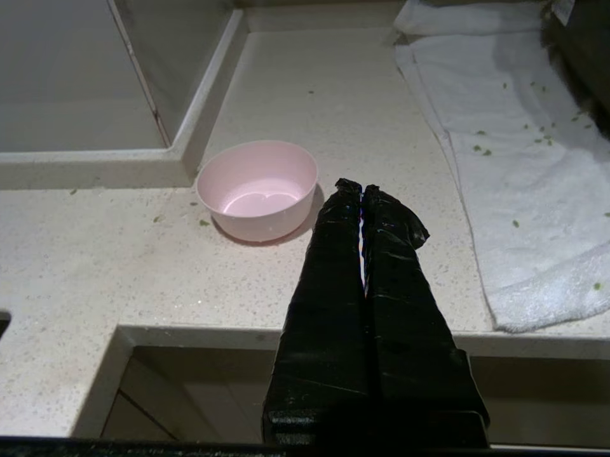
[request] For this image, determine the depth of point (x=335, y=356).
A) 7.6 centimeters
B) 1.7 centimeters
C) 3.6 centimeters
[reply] A
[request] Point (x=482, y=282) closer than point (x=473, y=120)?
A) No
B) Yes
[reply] B
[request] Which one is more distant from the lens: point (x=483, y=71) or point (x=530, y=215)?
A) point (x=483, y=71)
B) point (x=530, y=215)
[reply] A
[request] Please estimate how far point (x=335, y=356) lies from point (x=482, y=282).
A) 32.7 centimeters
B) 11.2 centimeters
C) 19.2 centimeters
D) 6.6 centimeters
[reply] A
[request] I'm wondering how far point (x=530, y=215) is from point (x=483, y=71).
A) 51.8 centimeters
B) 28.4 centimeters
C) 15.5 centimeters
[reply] B
